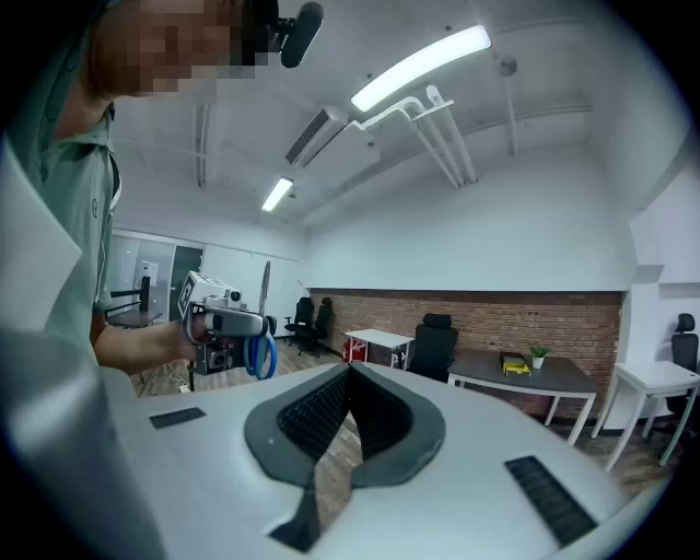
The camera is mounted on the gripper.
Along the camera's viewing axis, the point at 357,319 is 9 ft out.
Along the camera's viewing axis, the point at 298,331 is 11 ft out.
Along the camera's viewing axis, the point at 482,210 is 5 ft out.
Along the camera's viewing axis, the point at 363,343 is 8 ft out.
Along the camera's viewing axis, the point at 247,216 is 11 ft out.
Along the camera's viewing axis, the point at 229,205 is 10 ft out.
